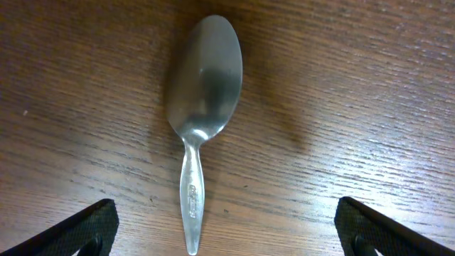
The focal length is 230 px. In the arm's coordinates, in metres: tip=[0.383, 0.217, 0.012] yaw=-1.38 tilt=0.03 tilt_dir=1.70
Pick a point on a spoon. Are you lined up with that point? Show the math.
Spoon: pixel (204, 86)
Going straight down, the gripper lands at: (227, 177)
Error right in the picture ≈ -0.009 m
Error up in the picture ≈ 0.050 m
Picture right, in the arm's axes = (cos(yaw), sin(yaw)) = (cos(-1.38), sin(-1.38)) = (0.190, -0.982)
Picture up, in the arm's axes = (-sin(yaw), cos(yaw)) = (0.982, 0.190)
Move = error right × picture right + error up × picture up = -0.009 × (0.190, -0.982) + 0.050 × (0.982, 0.190) = (0.047, 0.018) m
Goal = tip + move = (0.383, 0.217) + (0.047, 0.018) = (0.430, 0.235) m
Length of the move = √(0.047² + 0.018²) = 0.050 m
Lined up (within 0.02 m)? 0.050 ≥ 0.02, so no
